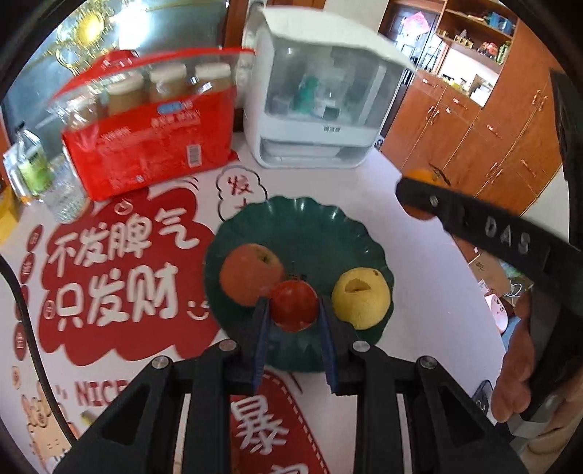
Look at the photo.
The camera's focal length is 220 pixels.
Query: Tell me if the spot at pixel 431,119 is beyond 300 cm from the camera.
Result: No
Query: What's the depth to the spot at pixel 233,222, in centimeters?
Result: 28.6 cm
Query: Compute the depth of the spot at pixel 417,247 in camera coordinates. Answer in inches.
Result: 14.4 in
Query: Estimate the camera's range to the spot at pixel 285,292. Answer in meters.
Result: 0.113 m
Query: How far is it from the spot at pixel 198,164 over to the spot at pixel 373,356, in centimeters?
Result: 37.7 cm
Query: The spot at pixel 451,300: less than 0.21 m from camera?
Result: No
